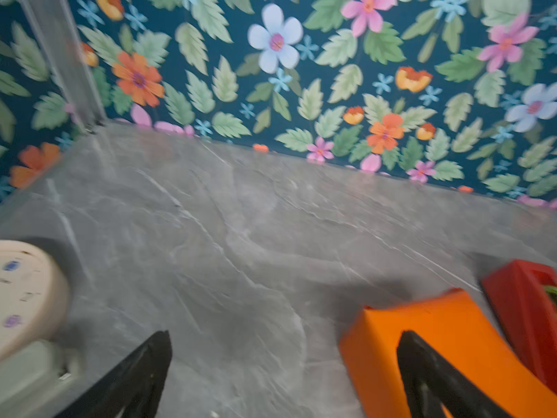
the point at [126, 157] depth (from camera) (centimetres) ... 42.2
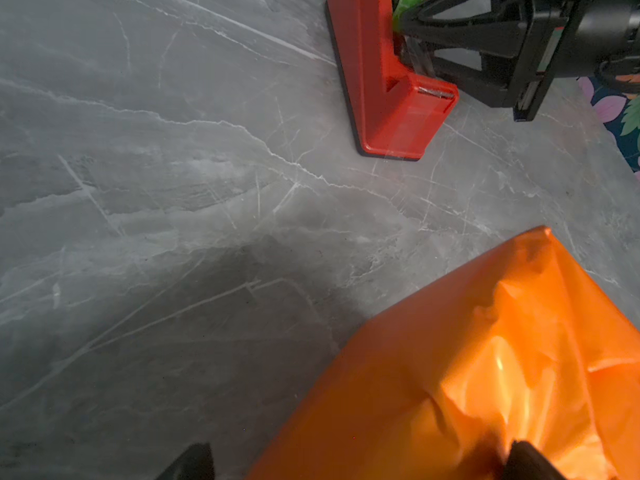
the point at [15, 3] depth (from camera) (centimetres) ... 22.5
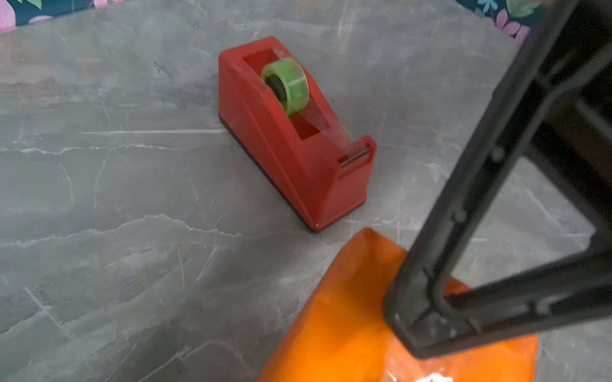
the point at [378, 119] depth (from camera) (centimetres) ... 39.7
